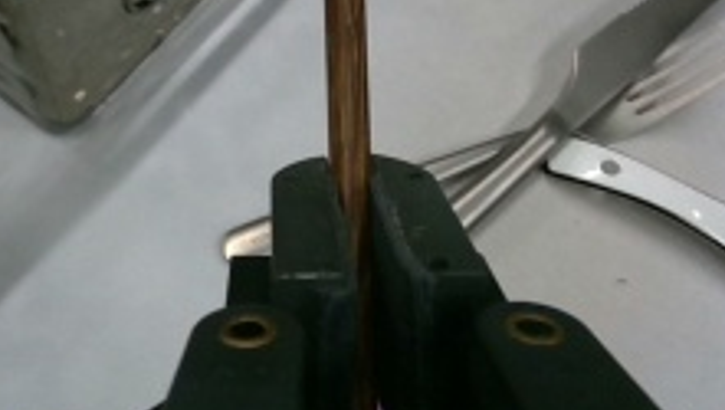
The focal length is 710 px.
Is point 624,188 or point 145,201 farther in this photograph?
point 624,188

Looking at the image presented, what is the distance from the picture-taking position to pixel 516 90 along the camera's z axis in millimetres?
264

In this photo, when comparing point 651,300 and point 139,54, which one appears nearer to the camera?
point 139,54

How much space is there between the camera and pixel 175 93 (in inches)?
9.15

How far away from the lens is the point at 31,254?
20.4cm

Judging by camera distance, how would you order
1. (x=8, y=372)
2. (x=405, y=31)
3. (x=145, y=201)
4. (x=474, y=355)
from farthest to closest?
(x=405, y=31) → (x=145, y=201) → (x=8, y=372) → (x=474, y=355)

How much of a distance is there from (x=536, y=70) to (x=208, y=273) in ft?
0.468

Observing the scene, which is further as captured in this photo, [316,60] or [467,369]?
[316,60]

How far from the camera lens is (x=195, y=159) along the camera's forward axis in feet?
0.742

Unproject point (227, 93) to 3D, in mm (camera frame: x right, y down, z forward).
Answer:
(-46, -38, 237)

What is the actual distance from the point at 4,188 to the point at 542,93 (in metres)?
0.188

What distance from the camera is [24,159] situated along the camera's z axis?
21.3cm

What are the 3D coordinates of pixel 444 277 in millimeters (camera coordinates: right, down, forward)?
(9, 8, 79)

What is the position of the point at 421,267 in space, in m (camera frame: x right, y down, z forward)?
(0.006, 0.007, 0.080)

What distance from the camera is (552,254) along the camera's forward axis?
244 mm

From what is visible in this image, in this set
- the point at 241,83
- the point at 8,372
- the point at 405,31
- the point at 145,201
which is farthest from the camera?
the point at 405,31

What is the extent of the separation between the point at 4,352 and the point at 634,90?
0.230 meters

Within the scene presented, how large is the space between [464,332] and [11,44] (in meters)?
0.148

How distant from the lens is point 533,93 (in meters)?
0.266

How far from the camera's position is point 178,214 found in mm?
219

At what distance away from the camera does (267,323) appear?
0.072 metres

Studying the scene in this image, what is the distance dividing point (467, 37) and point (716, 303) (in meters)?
0.124

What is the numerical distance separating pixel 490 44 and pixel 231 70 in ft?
0.321
